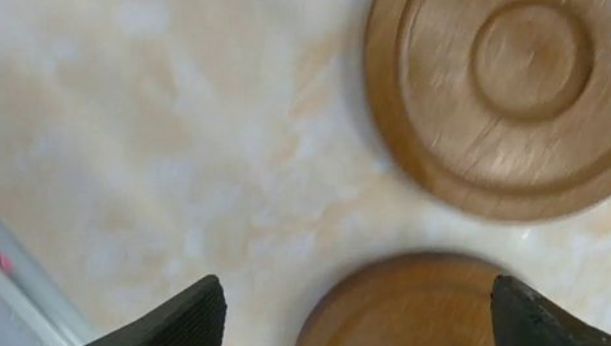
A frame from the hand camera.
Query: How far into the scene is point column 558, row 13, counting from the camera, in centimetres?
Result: That's 17.3 centimetres.
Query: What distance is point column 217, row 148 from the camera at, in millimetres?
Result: The camera is 201 millimetres from point column 217, row 148.
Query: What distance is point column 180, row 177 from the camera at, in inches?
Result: The depth is 8.1 inches.
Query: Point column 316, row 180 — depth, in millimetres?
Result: Depth: 202 millimetres.
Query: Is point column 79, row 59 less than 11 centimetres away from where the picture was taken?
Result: no
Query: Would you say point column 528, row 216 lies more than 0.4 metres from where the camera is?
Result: no
